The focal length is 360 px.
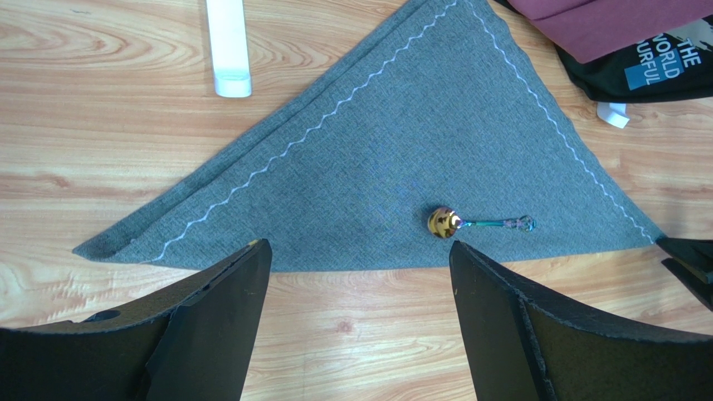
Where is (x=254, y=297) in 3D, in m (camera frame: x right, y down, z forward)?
(-0.038, 0.033, 0.127)

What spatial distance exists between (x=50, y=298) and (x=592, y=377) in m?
0.358

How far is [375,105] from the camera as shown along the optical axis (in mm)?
374

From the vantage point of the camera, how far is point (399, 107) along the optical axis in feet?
1.258

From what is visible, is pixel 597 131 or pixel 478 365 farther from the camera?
pixel 597 131

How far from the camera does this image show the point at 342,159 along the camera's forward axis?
36.1 cm

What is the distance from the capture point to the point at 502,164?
43.2 centimetres

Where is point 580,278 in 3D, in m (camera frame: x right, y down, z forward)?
(0.291, 0.099, 0.477)

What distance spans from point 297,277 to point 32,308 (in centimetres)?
20.4

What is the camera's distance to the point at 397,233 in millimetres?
381

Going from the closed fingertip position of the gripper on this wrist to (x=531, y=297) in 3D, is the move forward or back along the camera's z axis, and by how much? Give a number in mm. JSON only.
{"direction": "back", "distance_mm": 62}

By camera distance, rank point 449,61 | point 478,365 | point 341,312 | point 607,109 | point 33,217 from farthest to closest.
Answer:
point 607,109
point 449,61
point 341,312
point 33,217
point 478,365

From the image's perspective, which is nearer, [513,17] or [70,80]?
[70,80]

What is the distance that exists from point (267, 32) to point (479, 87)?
0.795 feet

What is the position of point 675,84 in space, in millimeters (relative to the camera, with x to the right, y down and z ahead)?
(356, -135, 405)

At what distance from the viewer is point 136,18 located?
0.300 metres

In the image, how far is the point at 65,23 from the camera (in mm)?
283

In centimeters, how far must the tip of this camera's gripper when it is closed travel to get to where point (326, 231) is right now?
20.7

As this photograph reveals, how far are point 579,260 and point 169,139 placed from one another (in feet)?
1.649

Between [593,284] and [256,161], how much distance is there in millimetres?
463

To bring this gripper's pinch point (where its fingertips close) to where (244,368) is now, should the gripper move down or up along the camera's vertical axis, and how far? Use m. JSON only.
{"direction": "down", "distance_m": 0.034}

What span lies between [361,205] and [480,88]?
20.1cm

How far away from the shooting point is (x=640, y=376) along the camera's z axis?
0.051 meters

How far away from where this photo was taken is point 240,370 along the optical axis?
0.376ft

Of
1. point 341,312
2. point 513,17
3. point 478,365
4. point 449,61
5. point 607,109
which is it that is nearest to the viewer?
point 478,365

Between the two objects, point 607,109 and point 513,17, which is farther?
point 607,109

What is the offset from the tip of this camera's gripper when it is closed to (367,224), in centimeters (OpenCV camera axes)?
(0.7, 0.2, 22.0)
